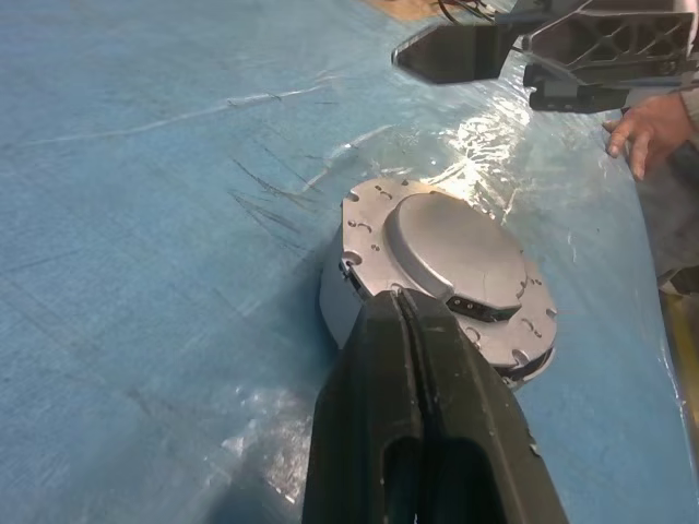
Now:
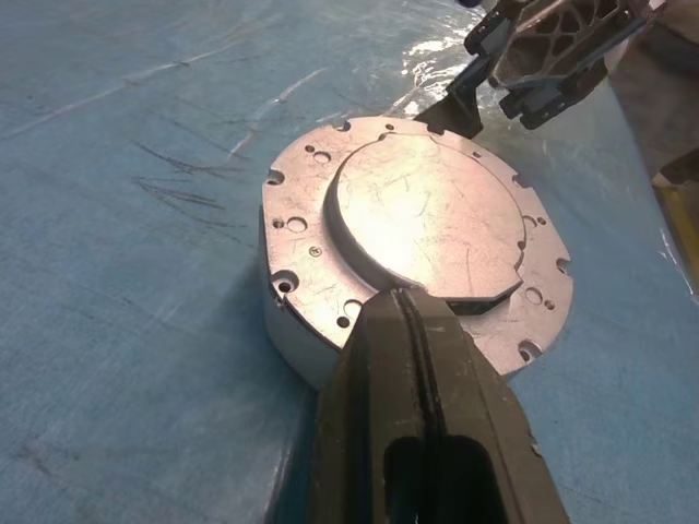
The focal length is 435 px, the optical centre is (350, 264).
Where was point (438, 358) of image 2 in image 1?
on the gripper
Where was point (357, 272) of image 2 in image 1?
moved
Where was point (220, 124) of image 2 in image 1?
[301, 158]
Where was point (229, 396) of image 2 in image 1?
[288, 389]
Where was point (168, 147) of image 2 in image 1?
[259, 169]
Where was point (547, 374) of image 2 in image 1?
[541, 433]
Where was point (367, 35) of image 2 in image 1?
[431, 102]
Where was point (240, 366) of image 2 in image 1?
[299, 366]
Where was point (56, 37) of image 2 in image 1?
[179, 53]
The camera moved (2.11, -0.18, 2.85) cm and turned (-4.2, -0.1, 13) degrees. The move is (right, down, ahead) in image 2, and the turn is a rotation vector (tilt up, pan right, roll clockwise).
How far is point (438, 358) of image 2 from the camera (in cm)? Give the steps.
In image 1: it moves with the camera, so can't triangulate
Estimated depth ≈ 6.9 cm
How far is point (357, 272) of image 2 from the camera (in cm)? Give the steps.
In image 1: it moved, so can't triangulate
Estimated depth ≈ 10.9 cm
